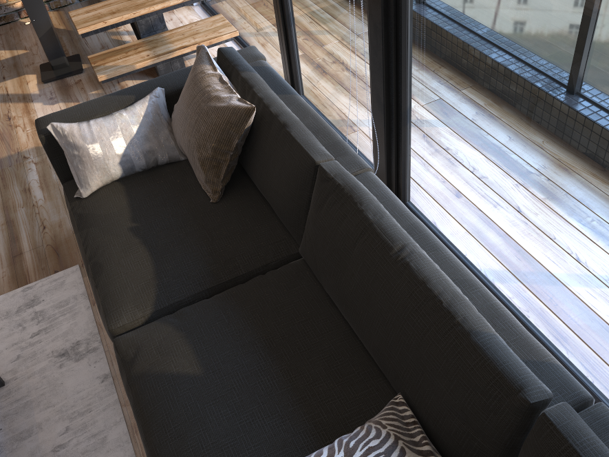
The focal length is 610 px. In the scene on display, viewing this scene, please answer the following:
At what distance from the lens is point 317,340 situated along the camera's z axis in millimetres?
1787

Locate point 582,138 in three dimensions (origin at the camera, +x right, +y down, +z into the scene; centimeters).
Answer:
(70, -23, 156)

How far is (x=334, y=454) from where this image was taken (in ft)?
4.59

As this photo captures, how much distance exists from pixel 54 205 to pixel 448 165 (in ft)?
6.29

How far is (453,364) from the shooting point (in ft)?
4.56

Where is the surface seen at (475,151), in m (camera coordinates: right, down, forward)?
(0.56, -0.25, 2.03)

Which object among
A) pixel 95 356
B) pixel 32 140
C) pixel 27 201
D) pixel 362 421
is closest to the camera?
pixel 362 421

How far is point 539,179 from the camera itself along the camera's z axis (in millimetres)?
1779

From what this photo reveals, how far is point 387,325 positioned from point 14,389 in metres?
1.47

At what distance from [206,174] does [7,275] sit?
43.5 inches

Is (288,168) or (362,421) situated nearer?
(362,421)

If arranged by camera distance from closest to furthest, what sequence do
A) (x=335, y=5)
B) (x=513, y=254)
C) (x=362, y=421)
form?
(x=362, y=421) < (x=513, y=254) < (x=335, y=5)

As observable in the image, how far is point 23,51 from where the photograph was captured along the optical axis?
14.1 feet

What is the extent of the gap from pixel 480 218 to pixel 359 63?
863 millimetres

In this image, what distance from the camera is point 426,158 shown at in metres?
2.35

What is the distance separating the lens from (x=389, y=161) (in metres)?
2.58

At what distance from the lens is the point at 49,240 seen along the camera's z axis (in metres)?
2.81

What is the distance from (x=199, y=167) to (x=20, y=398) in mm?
1062

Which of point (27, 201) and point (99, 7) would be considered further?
point (99, 7)

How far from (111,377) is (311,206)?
997 millimetres

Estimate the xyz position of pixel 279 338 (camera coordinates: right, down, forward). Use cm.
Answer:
(-8, 32, 180)

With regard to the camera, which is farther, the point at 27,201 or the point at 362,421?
the point at 27,201

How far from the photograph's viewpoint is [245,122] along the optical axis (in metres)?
2.13
